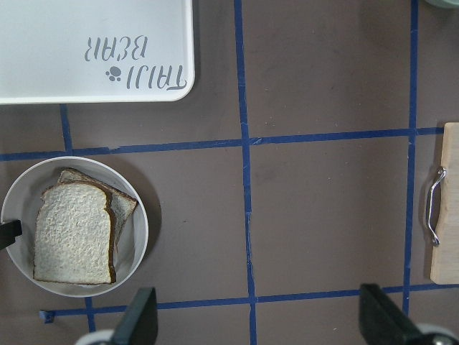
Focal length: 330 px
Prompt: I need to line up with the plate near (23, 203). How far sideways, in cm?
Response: left: 30.0 cm

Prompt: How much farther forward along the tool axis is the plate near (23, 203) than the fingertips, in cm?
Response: 29.8 cm

